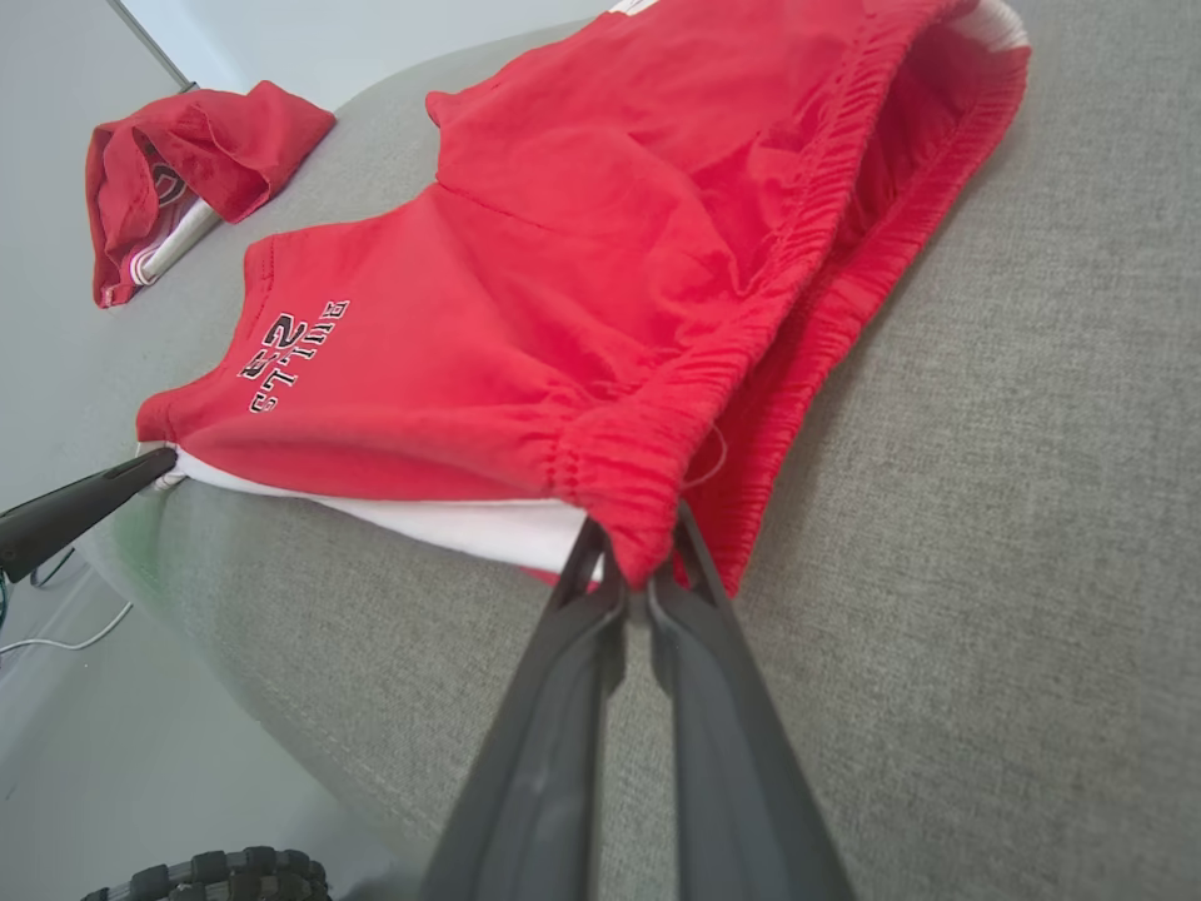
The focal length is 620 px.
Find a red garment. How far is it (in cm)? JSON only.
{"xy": [218, 142], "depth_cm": 39.7}
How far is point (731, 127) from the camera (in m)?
0.21
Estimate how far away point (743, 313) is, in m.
0.16
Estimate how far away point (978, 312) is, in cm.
15.3
